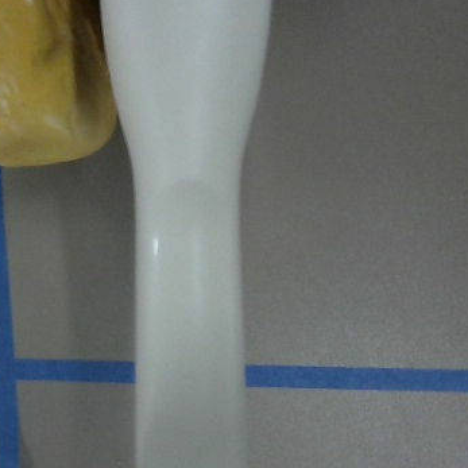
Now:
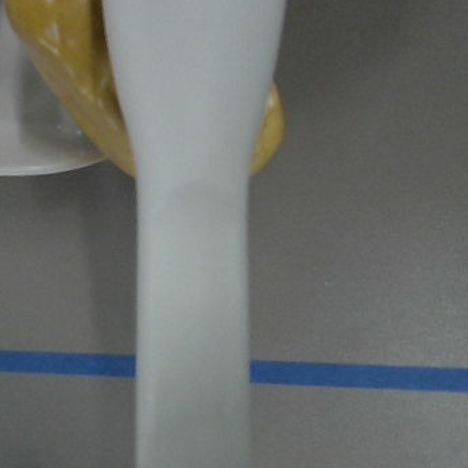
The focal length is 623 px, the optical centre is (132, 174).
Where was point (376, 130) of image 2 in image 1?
hidden
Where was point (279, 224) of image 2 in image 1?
[83, 237]
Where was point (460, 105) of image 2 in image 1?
hidden
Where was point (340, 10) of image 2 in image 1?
hidden
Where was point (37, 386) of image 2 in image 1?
out of view
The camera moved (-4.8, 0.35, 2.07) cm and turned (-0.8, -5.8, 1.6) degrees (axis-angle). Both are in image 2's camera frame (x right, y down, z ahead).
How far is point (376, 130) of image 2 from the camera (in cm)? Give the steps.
Same point in image 1: hidden, so can't triangulate
Estimated depth ≈ 21.5 cm
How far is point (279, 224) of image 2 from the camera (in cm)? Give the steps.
Same point in image 1: (83, 237)
Lens distortion: small
With the camera's turn undone = (83, 237) rotated by (0.8, 5.8, -1.6) degrees = (148, 229)
Shift in x = 148 - 279 = -131 px
Pixels from centre = 148 - 132 = 16 px
Depth = (focal length × move right - pixels from centre × move ahead) / shift = (623 × (-4.8) - 16 × 2.07) / (-131) = (-2990.4 - 33.12) / (-131) = -3023.52 / (-131) = 23.1 cm
